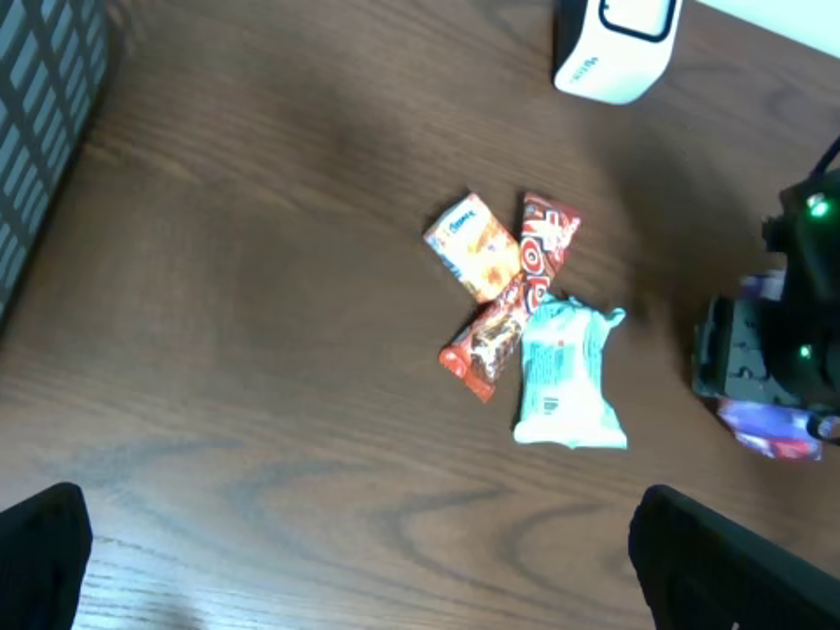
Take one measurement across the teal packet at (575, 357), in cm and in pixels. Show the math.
Physical size ≈ 11.2 cm
Endpoints: (569, 447), (579, 304)
Size in the image = √((579 − 569)² + (447 − 304)²) = 143 px
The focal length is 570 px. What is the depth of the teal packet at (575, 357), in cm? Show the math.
Distance from the camera = focal length × physical size / size in the image = 570 × 11.2 / 143 = 44.6 cm
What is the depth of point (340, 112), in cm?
46.6
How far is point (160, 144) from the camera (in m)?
0.427
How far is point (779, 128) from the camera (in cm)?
58.2
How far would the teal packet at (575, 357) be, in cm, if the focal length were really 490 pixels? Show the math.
Distance from the camera = focal length × physical size / size in the image = 490 × 11.2 / 143 = 38.4 cm
